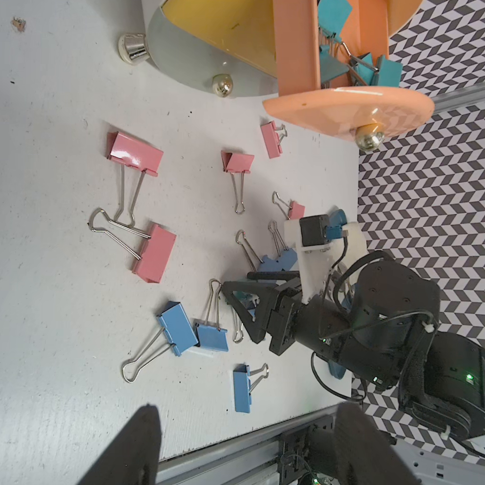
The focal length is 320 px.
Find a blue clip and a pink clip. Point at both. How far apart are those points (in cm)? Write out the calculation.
Blue clip: at (242, 373), depth ≈ 43.3 cm
Pink clip: at (138, 155), depth ≈ 31.4 cm
Gap in the image plane ≈ 27.5 cm
Depth gap = 43.3 − 31.4 = 11.9 cm
Total distance = √(gap in the image plane² + depth gap²) = √(27.5² + 11.9²) = 30.0 cm
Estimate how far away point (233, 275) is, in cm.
44.5
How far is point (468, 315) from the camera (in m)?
0.73
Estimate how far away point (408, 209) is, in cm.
85.2
